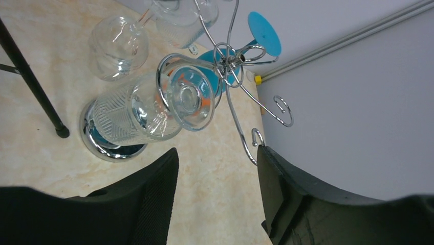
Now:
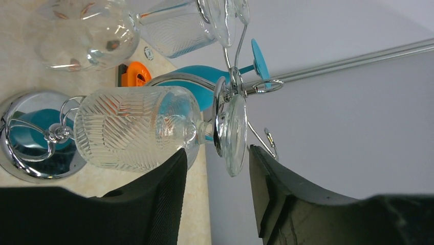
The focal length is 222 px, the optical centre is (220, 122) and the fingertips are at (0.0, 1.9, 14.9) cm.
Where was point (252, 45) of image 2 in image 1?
[249, 18]
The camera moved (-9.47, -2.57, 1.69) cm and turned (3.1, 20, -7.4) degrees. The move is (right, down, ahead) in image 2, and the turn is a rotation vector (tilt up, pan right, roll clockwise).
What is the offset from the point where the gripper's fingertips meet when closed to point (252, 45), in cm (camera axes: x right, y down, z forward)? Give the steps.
In image 1: (249, 18)
Lens distortion: small
Corrected for the turn = (249, 18) rotated by (-3.1, -20, 7.4) degrees = (183, 31)
Shift in x = 183 - 252 = -69 px
Pixels from centre = 183 - 220 = -37 px
Depth = (focal length * move right - pixels from centre * move ahead) / shift = (222 * (-9.47) - (-37) * 1.69) / (-69) = (-2102.34 - (-62.53)) / (-69) = -2039.81 / (-69) = 29.6 cm
Right of the camera = (x - centre x) * depth / focal length = (252 - 220) * 29.6 / 222 = 4.3 cm
Down from the camera = (y - centre y) * depth / focal length = (45 - 122) * 29.6 / 222 = -10.3 cm
Offset = (right, down, depth) - fingertips = (4.3, -10.3, 29.6) - (0.0, 1.9, 14.9) = (4.3, -12.2, 14.7) cm
Is that point where the fingertips would close? no
